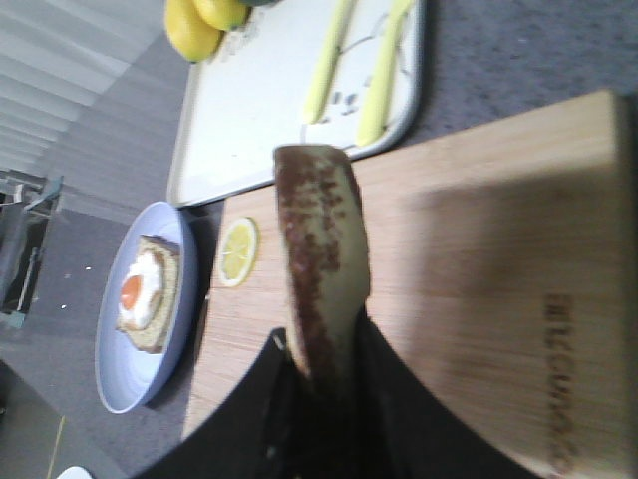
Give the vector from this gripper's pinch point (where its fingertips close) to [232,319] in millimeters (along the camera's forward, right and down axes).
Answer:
(269, -68, 40)

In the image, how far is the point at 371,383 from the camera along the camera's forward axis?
8.6 cm

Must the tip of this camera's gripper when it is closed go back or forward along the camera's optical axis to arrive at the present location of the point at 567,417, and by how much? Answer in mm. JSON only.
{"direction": "forward", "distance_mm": 68}

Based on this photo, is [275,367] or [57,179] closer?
[275,367]

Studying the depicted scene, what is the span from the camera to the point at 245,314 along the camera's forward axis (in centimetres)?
37.3

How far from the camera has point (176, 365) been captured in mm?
475

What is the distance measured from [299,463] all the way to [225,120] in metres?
0.48

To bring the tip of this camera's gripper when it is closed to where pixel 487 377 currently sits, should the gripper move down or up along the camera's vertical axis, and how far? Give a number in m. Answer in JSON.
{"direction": "down", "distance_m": 0.032}

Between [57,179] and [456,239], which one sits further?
[57,179]

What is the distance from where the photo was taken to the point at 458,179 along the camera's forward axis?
0.827 feet

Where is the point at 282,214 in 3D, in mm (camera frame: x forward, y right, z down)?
(104, -7, -3)

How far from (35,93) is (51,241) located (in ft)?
1.15

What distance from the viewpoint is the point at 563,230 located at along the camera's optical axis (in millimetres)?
204

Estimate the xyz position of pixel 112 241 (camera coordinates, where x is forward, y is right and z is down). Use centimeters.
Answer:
(74.3, -30.7, 2.1)

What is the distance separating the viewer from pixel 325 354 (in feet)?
0.32

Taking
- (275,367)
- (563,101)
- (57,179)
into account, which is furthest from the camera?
(57,179)

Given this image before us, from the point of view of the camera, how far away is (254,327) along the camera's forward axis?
360 millimetres

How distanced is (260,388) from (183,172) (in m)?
0.53

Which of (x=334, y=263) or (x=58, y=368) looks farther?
(x=58, y=368)

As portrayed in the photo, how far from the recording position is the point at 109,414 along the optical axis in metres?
0.57

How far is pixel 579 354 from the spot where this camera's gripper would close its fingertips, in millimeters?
121

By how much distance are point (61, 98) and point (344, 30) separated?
0.98 m

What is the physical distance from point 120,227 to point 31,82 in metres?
0.58

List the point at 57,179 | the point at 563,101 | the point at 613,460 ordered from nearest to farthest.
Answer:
the point at 613,460 → the point at 563,101 → the point at 57,179

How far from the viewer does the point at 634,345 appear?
17.7 centimetres

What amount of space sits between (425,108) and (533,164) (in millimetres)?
103

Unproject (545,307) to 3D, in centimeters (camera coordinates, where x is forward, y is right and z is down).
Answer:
(20.1, 9.3, 3.2)
